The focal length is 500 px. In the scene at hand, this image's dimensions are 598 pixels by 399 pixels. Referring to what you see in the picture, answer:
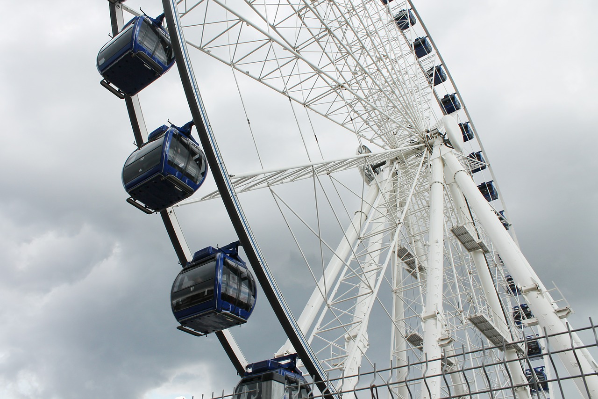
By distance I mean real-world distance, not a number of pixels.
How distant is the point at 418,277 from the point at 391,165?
4.22 m

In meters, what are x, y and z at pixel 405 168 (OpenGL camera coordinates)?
(4.01, 1.16, -18.72)

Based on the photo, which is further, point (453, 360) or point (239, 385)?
point (453, 360)

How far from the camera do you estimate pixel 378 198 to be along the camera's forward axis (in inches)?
674

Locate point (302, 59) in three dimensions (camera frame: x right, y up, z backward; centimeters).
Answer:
(8, 358, -1267)

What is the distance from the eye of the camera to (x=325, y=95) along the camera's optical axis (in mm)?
15094

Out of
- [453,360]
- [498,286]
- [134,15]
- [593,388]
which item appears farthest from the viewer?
[498,286]

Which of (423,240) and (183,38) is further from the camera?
(423,240)

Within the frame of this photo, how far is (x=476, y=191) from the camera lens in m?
13.6

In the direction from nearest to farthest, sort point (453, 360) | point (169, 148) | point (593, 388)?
point (593, 388) < point (169, 148) < point (453, 360)

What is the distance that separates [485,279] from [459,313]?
231cm

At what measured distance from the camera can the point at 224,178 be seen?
8703 mm

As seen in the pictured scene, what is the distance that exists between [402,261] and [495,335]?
378cm

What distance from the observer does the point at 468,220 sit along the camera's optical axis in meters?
15.8

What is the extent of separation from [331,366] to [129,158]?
656cm

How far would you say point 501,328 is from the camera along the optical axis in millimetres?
16297

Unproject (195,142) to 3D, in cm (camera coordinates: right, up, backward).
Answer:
(-234, 128, -1113)

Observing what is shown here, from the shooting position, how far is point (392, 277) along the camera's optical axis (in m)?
17.7

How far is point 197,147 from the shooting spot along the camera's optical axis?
36.4ft

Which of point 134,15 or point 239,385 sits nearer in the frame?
point 239,385

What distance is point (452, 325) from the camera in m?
18.3

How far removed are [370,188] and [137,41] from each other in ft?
31.2

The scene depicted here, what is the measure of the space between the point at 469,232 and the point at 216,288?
9.00 metres
